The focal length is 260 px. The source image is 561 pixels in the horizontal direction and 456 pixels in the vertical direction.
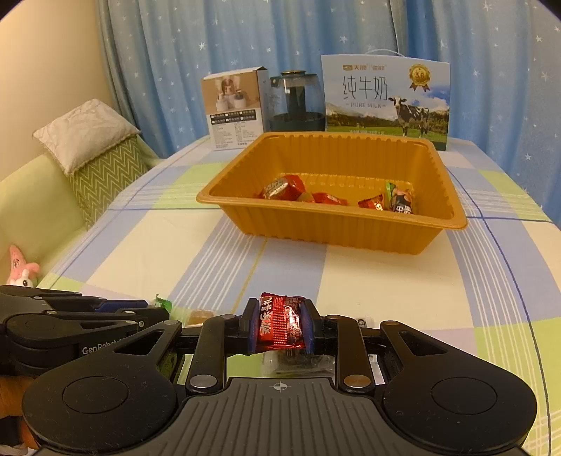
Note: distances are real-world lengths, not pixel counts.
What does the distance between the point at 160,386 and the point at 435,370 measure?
7.0cm

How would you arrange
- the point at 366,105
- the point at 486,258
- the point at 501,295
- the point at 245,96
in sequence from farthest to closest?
1. the point at 245,96
2. the point at 366,105
3. the point at 486,258
4. the point at 501,295

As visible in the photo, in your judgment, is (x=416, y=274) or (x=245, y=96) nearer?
(x=416, y=274)

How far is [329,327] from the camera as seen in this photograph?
97 millimetres

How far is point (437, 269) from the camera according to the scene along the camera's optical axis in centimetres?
23.2

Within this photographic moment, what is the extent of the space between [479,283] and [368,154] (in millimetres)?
243

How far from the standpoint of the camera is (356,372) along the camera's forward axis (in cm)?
6.1

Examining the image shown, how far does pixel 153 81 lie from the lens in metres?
1.038

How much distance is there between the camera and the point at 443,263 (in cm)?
23.8

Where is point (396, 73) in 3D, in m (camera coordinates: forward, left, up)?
(0.407, -0.232, 0.335)

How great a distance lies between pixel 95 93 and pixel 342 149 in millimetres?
1558

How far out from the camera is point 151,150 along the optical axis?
1.285m

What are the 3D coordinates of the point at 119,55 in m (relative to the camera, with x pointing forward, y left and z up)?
(0.962, 0.874, 1.024)

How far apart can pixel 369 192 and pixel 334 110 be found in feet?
0.807

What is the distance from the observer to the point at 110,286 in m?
0.270

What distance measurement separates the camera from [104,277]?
0.933ft

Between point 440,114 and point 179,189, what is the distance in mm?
545

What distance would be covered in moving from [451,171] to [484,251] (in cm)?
22.2

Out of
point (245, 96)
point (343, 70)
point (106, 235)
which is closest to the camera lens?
point (106, 235)

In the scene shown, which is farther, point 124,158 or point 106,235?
point 124,158

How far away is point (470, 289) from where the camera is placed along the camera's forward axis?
0.204m

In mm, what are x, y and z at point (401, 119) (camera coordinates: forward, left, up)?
(463, -255, 255)

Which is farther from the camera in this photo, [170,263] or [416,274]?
[170,263]
